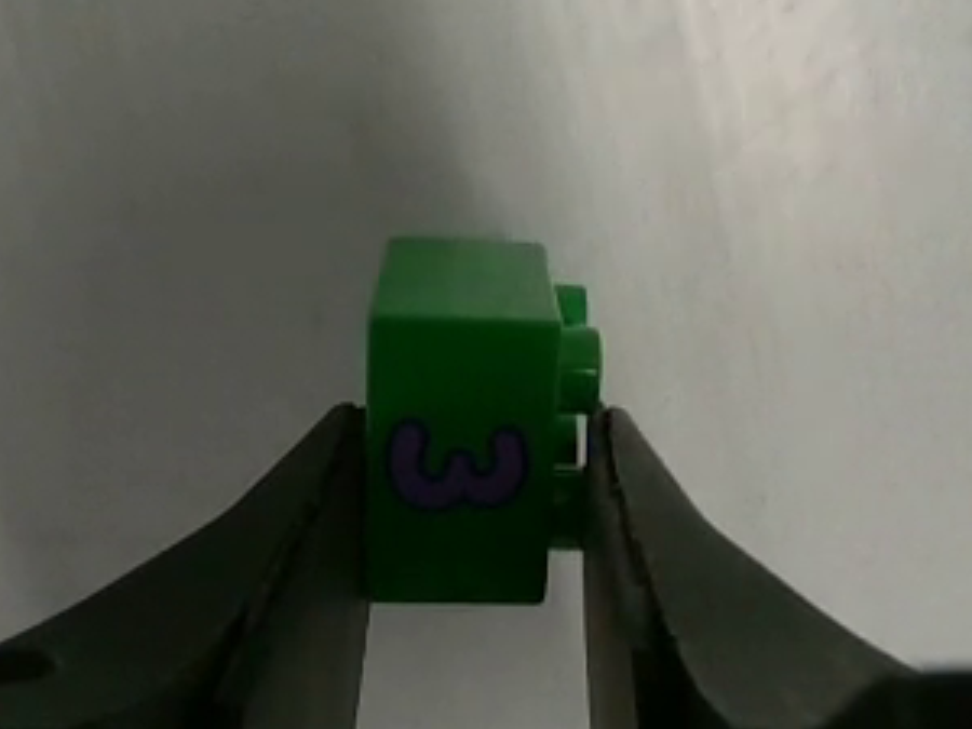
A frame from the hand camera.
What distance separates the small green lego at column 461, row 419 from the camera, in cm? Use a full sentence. From the viewpoint of this photo, the small green lego at column 461, row 419 is 12.7cm away.
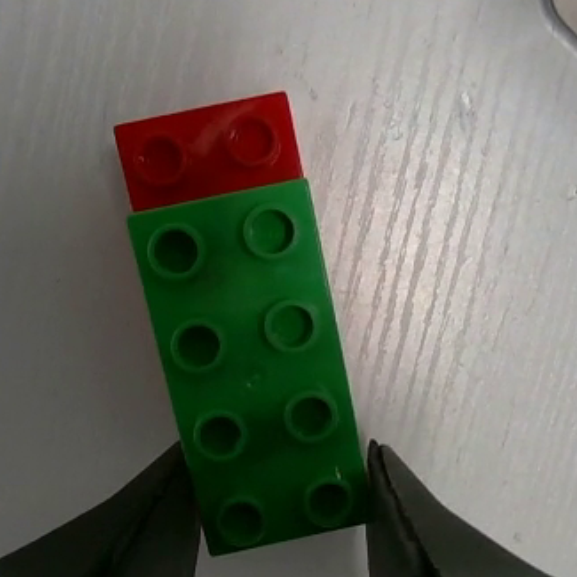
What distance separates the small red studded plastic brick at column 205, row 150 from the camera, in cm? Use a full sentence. From the viewpoint of this photo, the small red studded plastic brick at column 205, row 150 is 11.9cm away.
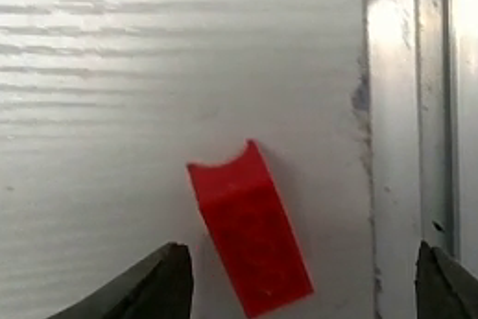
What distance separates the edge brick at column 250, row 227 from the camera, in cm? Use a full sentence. From the viewpoint of this photo, the edge brick at column 250, row 227 is 15.5cm away.
